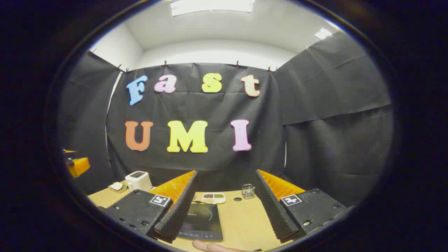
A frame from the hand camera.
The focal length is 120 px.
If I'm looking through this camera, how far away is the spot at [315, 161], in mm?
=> 592 millimetres
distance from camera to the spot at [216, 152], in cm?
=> 95.3 centimetres
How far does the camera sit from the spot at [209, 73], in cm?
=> 111.1 centimetres
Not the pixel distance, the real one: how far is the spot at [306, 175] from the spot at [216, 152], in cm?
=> 80.4 centimetres
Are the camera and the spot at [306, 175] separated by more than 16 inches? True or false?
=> true
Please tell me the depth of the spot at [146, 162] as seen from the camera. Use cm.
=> 81.3 centimetres
